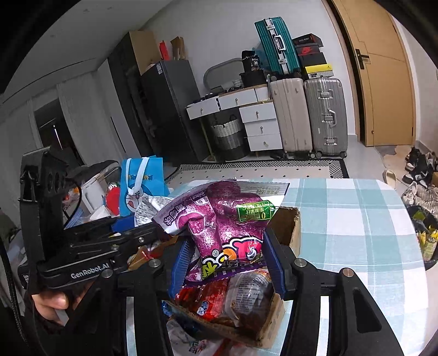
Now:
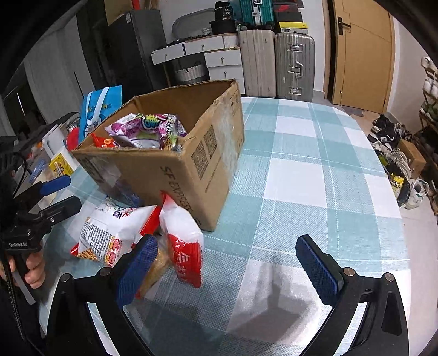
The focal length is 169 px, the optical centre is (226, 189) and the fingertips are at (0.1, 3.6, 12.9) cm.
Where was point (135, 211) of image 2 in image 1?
[207, 347]
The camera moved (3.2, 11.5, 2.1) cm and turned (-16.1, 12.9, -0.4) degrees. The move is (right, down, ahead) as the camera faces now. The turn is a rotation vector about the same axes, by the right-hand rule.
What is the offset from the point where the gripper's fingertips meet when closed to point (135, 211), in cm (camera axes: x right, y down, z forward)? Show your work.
Same point in image 1: (207, 347)
Lens distortion: too large to triangulate
Estimated depth ≈ 14.2 cm
Right of the camera ≈ -8.7 cm
Down from the camera ≈ 2.1 cm
From the fingertips = (right, down, depth) - fingertips = (-8.7, 2.1, 14.2) - (0.1, 3.6, 12.9) = (-8.8, -1.5, 1.3) cm
Would closing now pinch that exact spot? no
